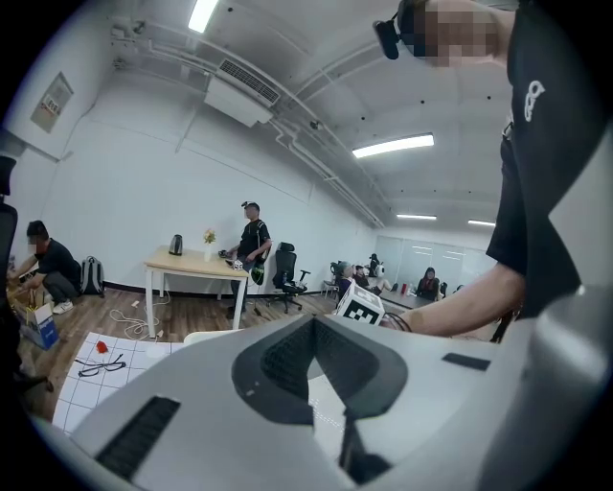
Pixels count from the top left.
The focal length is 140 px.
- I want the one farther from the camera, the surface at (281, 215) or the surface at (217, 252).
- The surface at (281, 215) is more distant.
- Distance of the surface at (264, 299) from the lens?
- The camera is 2.65 metres from the surface at (264, 299).
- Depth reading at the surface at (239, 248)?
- Estimated at 1.93 metres.
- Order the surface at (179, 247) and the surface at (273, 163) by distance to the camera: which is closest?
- The nearer one is the surface at (179, 247).
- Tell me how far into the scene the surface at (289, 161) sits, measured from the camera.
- The depth is 2.72 metres.
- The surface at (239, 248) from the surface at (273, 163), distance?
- The distance is about 1.71 metres.
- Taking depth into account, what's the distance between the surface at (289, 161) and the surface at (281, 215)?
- About 1.14 metres.
